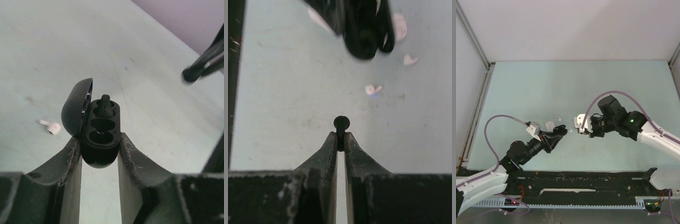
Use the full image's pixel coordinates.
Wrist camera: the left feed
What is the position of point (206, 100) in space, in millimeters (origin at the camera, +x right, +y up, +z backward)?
(240, 29, -519)

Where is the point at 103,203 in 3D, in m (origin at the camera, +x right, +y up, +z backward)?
(-0.011, -0.115, -0.251)

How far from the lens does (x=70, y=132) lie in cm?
11.7

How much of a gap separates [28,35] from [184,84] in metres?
0.387

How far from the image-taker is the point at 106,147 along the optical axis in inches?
4.52

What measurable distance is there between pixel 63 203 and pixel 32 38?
15.74 inches

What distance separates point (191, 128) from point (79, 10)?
16.77 inches

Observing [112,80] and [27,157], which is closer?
[27,157]

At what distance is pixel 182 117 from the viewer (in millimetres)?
433

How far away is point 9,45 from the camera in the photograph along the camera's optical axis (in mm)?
355

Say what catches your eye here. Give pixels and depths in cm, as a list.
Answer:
- black case [101,125]: 13.2 cm

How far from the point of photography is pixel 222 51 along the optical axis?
0.169m

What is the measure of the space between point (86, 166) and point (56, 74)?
0.590ft

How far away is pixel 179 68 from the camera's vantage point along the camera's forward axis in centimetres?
57.4

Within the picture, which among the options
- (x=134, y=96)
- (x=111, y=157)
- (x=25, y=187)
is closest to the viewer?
(x=25, y=187)

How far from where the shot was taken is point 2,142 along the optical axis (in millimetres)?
245

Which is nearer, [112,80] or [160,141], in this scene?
[160,141]

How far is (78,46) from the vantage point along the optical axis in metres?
0.440
